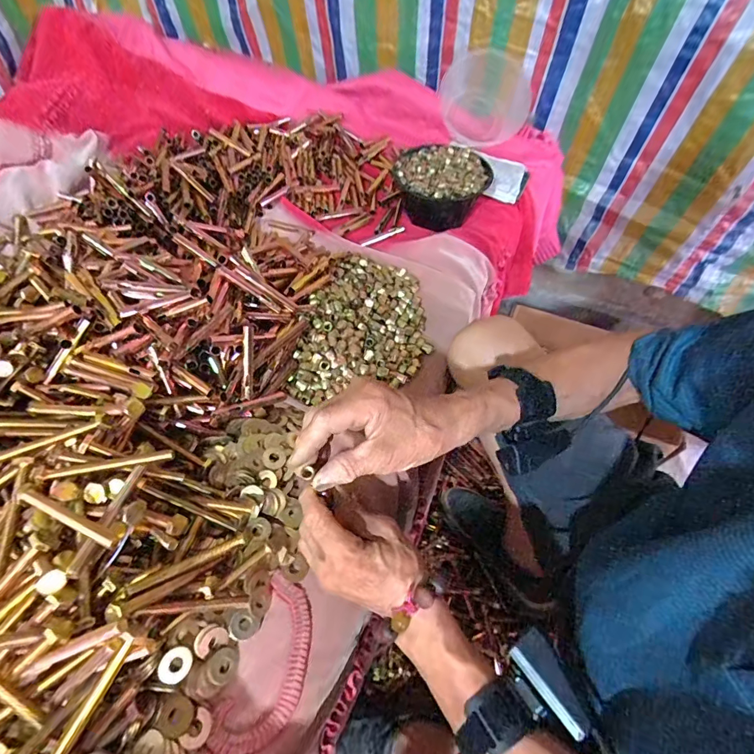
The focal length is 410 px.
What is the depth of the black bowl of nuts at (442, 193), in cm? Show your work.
Opposite edges: (392, 178), (493, 178)
True size ≈ 17.6 cm
Apparent size = 493 − 392 = 101 px
Distance = focal length × true size / apparent size = 410 × 17.6 / 101 = 71.4 cm
